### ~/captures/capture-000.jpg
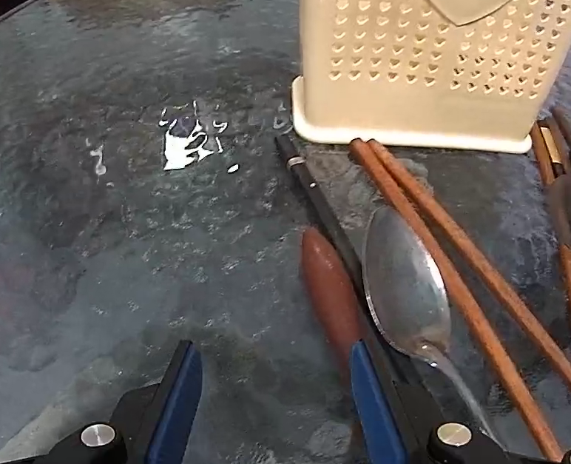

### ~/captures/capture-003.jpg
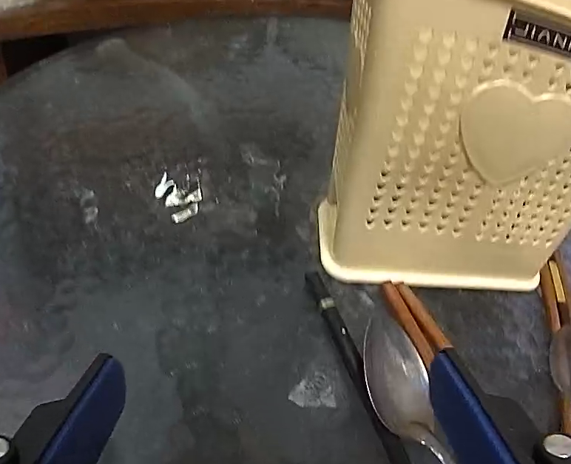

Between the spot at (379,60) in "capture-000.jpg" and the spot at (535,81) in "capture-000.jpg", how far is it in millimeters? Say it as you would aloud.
eighty-three millimetres
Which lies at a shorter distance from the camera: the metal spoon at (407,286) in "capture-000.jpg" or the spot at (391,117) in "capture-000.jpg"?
the metal spoon at (407,286) in "capture-000.jpg"
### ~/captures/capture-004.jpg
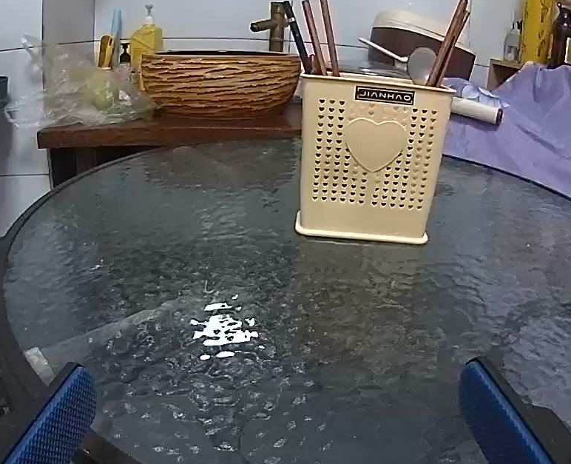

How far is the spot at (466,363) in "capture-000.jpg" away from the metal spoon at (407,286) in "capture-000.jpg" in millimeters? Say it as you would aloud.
thirty-eight millimetres
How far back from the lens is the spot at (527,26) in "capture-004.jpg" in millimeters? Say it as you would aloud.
one thousand one hundred seventy-eight millimetres
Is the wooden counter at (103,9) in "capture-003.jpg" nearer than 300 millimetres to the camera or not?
no
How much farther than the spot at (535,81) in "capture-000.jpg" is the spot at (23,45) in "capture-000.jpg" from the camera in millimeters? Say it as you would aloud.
one hundred sixteen millimetres
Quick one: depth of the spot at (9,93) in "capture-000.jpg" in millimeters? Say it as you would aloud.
two hundred sixty-one millimetres
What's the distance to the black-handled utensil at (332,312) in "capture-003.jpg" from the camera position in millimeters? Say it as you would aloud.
two hundred fourteen millimetres
